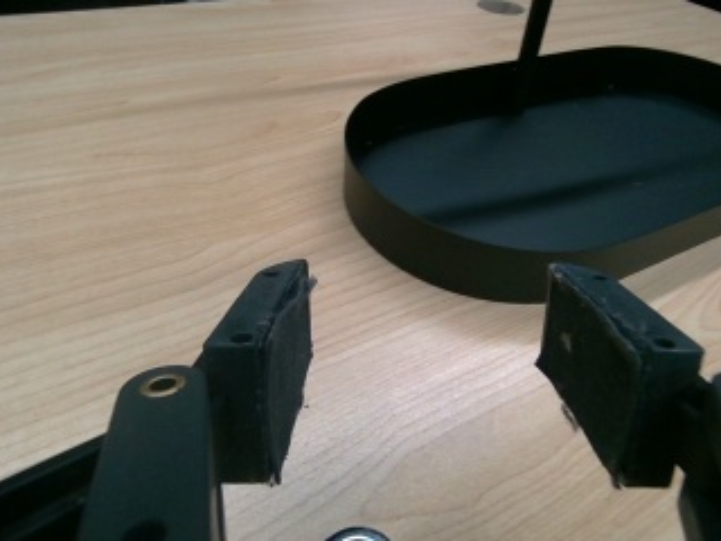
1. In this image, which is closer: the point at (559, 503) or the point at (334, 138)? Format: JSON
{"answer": "point at (559, 503)"}
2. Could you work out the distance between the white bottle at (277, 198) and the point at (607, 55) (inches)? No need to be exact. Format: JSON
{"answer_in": null}
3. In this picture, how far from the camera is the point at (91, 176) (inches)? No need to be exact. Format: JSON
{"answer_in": 10}
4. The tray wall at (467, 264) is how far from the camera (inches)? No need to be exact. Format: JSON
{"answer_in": 7}
